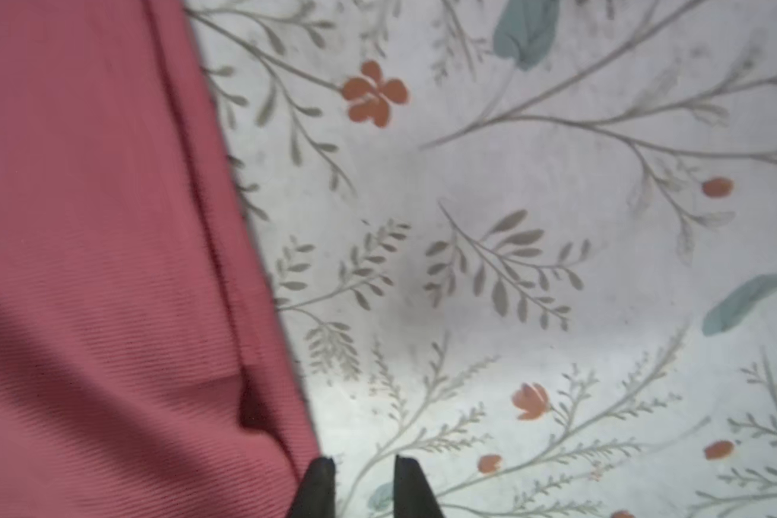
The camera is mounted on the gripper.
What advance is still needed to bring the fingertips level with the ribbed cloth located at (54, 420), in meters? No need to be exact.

0.04

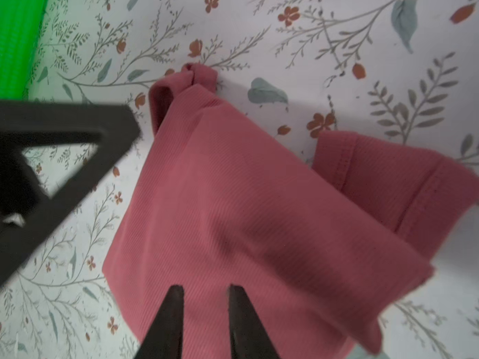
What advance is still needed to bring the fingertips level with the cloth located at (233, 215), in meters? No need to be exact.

0.03

